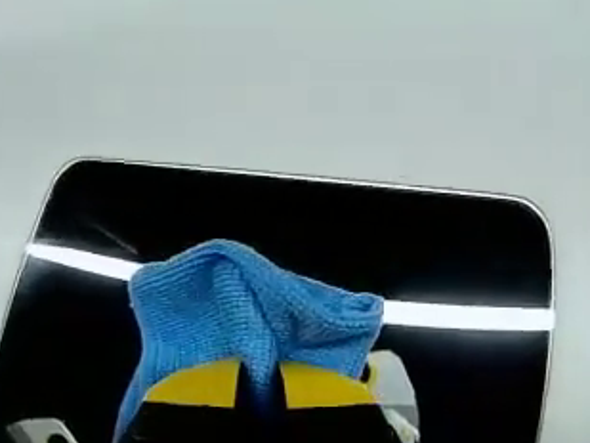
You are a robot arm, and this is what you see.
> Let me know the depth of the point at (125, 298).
152 mm
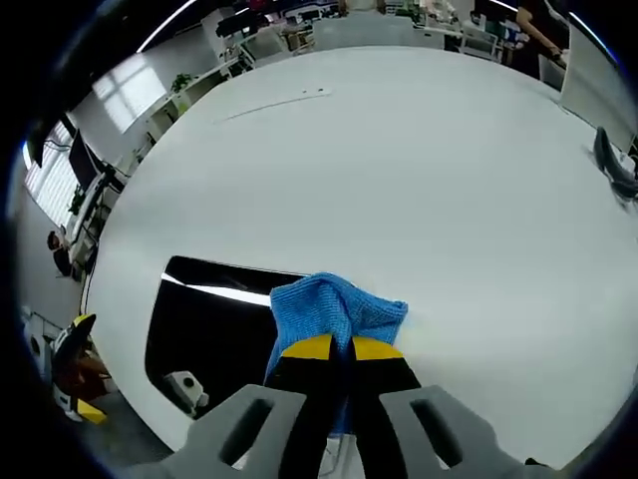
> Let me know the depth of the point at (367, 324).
111 mm
